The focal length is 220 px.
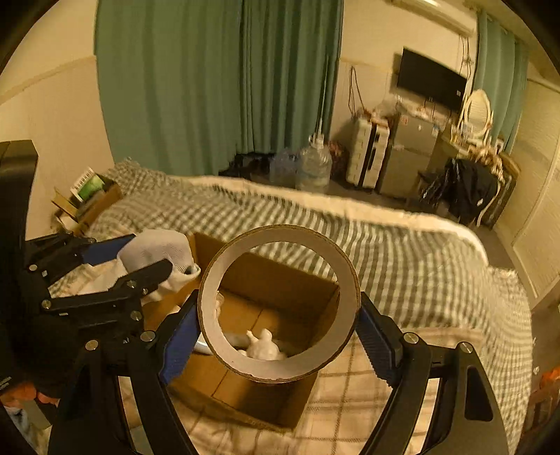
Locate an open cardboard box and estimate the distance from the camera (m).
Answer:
(266, 280), 0.293 m

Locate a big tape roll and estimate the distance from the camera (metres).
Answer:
[280, 303], 0.314 metres

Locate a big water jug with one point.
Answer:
[314,168]

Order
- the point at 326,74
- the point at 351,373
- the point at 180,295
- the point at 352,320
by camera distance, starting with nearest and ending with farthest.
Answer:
the point at 352,320
the point at 351,373
the point at 180,295
the point at 326,74

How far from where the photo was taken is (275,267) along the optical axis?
0.273 meters

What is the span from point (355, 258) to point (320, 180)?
1341mm

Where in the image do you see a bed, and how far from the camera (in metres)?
(402,252), 0.352 metres

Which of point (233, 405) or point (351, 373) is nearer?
point (233, 405)

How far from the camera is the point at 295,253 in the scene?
0.395m

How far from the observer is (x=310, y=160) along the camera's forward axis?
60.22 inches

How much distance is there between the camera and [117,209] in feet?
1.208

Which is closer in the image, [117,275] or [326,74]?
[117,275]

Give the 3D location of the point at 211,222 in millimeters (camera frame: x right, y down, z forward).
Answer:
(-132, -24, 402)

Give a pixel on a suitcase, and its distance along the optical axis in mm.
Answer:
[365, 154], 1600 mm

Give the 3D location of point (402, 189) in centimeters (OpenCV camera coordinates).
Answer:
(112.5, -41.4, 171.9)

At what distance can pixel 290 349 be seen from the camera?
269mm

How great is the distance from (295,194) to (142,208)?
420 millimetres

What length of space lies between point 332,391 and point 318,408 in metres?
0.029

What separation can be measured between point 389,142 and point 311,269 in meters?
1.700

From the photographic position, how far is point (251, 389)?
22.9 cm

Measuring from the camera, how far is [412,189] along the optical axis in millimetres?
1413

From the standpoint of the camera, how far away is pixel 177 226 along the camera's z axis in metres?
0.375
